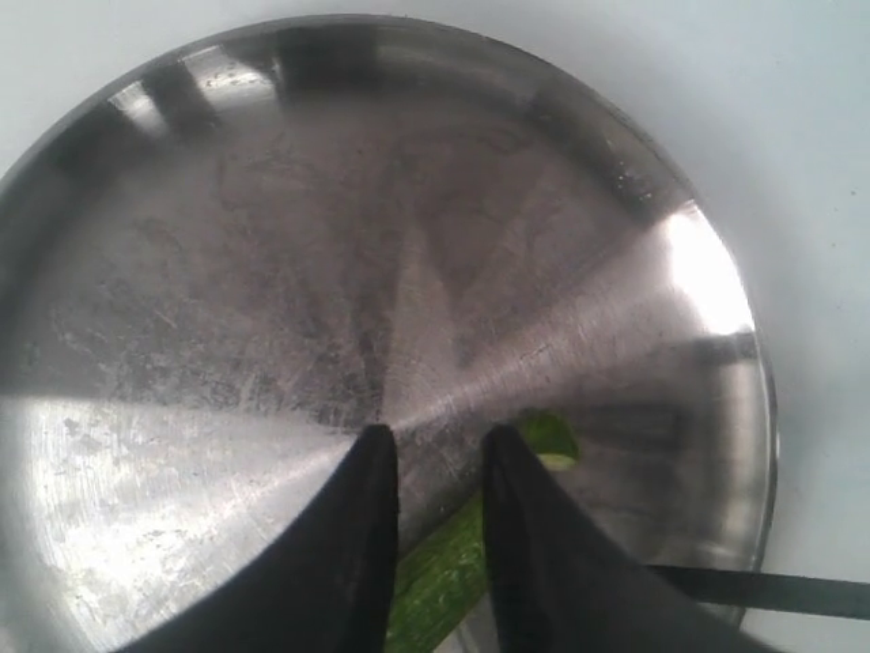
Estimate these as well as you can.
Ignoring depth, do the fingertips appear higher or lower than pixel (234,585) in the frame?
higher
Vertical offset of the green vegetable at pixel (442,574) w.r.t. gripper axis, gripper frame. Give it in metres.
down: 0.066 m
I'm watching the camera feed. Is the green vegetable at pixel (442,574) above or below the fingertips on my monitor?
below
